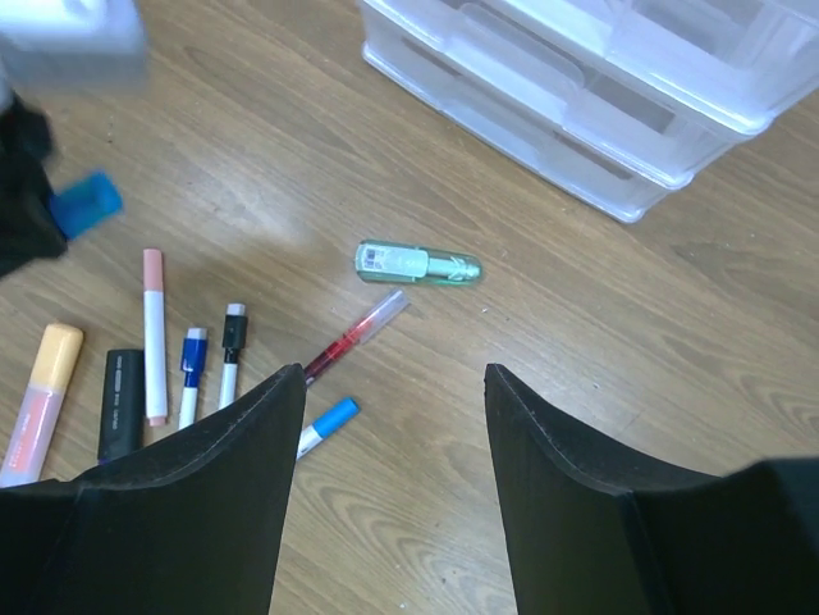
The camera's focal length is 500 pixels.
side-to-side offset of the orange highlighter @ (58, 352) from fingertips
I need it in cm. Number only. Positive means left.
23.4
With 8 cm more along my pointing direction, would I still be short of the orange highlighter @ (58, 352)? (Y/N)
Y.
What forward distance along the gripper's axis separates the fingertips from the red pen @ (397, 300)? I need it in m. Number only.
0.146
